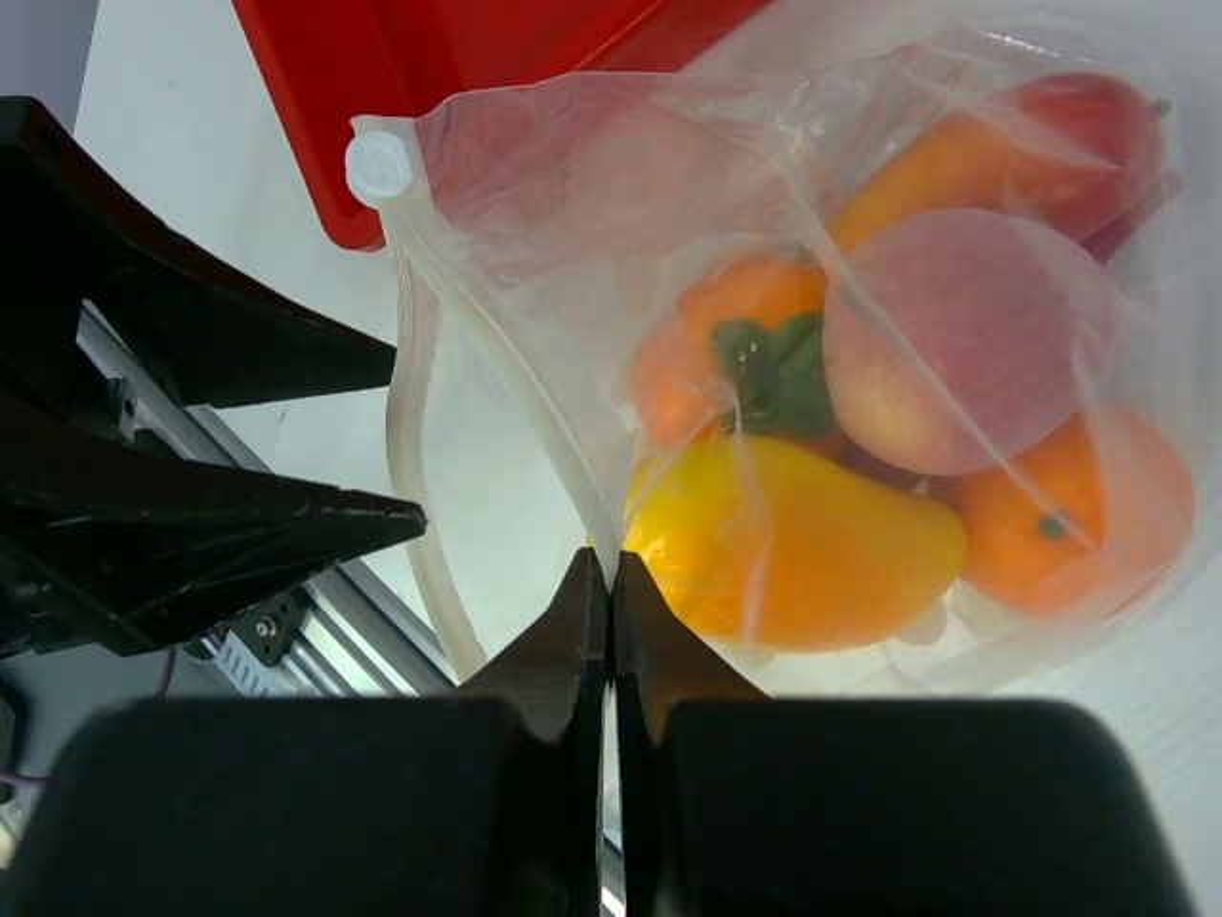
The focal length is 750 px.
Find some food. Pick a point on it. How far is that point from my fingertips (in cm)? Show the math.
Where the fingertips would meet: pixel (609, 564), depth ~ 14.9 cm
Food: pixel (774, 549), depth ~ 21.1 cm
Ahead = object depth - fingertip depth = 21.1 - 14.9 = 6.2 cm
Right of the fingertips ~ 4.6 cm
Down from the fingertips ~ 0.4 cm
Distance = sqrt(ahead**2 + right**2 + down**2) = sqrt(6.2**2 + 4.6**2 + 0.4**2) = 7.7 cm
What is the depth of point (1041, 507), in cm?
22.4
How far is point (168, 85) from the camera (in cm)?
48.1
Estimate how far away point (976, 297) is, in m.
0.213
